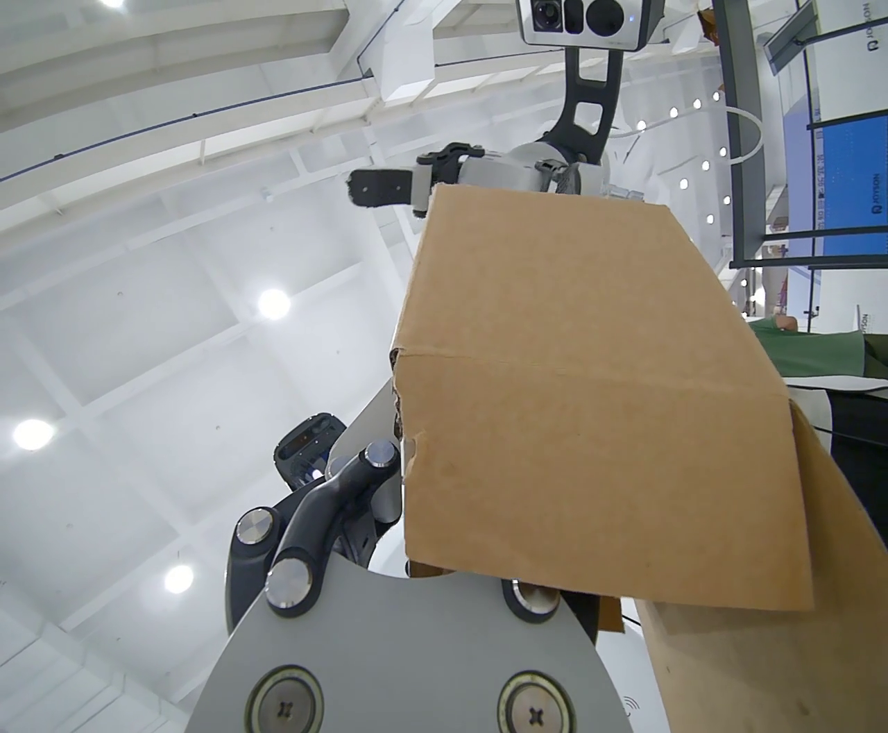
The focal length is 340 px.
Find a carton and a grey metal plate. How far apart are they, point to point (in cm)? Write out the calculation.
Carton: pixel (599, 426), depth ≈ 5.8 cm
Grey metal plate: pixel (399, 655), depth ≈ 5.1 cm
Gap across the image ≈ 4.8 cm
Depth gap = 5.8 − 5.1 = 0.7 cm
Straight-line distance = √(gap across the image² + depth gap²) = √(4.8² + 0.7²) = 4.9 cm
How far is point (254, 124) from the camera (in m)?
2.412
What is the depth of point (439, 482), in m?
0.062
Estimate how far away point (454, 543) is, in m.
0.061
